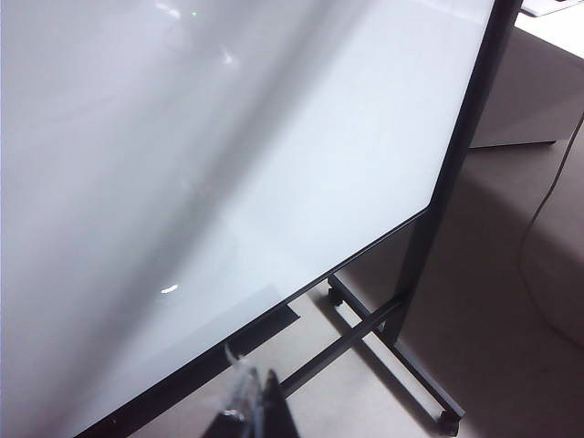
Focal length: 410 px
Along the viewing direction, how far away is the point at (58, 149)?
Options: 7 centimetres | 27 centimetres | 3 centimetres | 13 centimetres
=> 27 centimetres
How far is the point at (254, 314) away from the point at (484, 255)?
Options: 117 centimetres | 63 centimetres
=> 117 centimetres
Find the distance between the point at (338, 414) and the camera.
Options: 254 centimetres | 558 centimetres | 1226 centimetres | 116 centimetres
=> 116 centimetres
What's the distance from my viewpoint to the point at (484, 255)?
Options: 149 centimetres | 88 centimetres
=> 149 centimetres
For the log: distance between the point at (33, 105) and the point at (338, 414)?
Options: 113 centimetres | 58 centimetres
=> 113 centimetres
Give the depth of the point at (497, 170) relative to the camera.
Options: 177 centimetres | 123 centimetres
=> 177 centimetres
